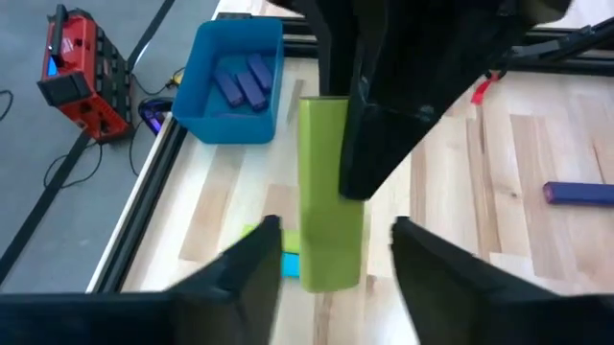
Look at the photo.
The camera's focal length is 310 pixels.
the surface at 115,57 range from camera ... 1.5 metres
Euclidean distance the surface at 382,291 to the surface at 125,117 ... 1.5 metres
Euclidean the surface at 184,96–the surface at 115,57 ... 1.5 metres
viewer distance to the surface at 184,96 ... 0.4 metres
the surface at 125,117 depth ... 1.5 metres
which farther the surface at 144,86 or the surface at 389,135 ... The surface at 144,86
